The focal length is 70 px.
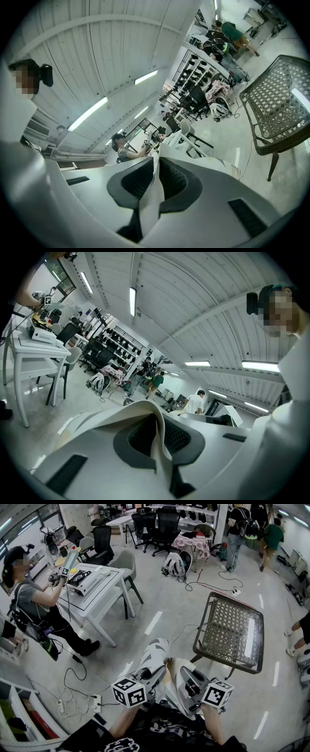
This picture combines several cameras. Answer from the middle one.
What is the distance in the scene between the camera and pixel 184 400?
4457mm

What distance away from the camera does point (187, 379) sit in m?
5.41

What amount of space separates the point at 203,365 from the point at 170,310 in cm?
208.7

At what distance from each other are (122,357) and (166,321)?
235.6 centimetres

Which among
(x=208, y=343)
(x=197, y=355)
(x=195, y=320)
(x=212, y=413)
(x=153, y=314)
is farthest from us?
(x=212, y=413)

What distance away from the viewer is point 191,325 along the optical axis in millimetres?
1567

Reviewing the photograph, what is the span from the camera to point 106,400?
1.52 metres

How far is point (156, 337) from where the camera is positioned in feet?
11.72

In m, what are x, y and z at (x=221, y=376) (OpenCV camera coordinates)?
(2.869, -0.049, 2.591)

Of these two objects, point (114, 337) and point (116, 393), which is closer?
point (116, 393)

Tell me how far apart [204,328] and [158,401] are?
4462mm

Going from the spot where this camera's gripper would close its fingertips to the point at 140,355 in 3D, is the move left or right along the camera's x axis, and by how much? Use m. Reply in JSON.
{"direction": "left", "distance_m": 0.885}

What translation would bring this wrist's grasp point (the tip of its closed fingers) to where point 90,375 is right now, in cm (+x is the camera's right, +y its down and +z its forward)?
(-206.8, -10.4, 174.0)

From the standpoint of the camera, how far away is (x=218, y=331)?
1.29m

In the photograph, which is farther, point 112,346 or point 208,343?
point 112,346

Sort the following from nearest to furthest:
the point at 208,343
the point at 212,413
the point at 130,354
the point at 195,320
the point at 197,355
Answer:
the point at 195,320 < the point at 208,343 < the point at 197,355 < the point at 130,354 < the point at 212,413

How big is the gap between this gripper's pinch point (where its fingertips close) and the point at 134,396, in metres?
3.11

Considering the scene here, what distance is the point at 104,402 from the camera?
4.640 ft

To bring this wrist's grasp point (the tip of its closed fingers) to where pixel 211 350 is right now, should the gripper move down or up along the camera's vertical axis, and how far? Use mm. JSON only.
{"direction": "up", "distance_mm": 940}

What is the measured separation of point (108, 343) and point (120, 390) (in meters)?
2.16

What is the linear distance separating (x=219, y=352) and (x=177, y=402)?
3.70 m

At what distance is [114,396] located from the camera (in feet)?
6.39

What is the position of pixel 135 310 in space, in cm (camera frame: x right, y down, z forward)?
(-71.7, -230.0, 193.4)

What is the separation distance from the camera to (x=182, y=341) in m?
2.62

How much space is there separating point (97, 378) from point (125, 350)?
203.1cm

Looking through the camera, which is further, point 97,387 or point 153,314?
point 153,314

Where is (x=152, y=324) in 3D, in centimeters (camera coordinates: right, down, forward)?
(-14.7, -224.3, 266.4)
